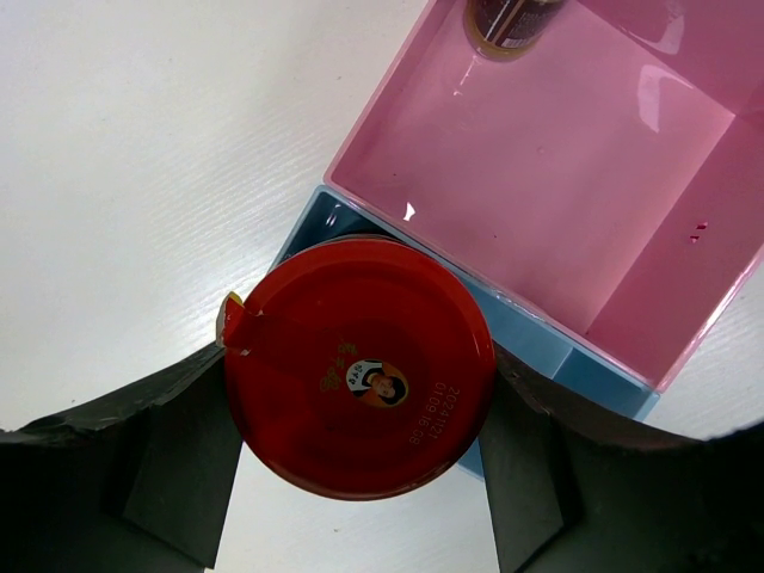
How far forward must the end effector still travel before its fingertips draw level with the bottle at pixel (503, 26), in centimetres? ~13.7 cm
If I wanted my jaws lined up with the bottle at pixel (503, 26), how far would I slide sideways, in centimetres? 5.8 cm right
